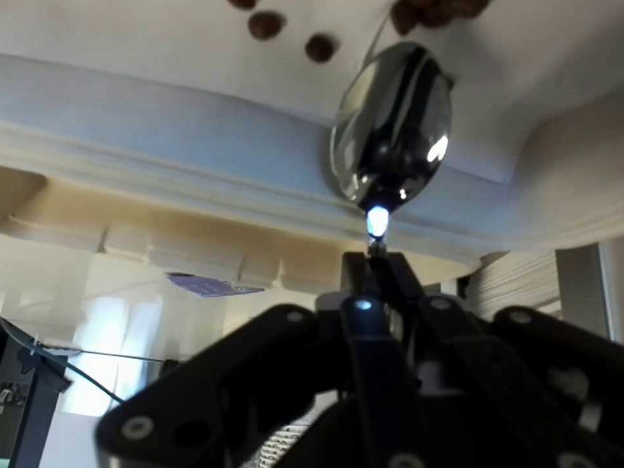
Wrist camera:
(1) How wide does the spoon located at (392, 123) measure? Don't use digits.
Solution: Four centimetres
(2) Estimate the distance that separates the pack located at (153, 107) and the spoon located at (392, 123). Don't use digits.
Solution: Eight centimetres
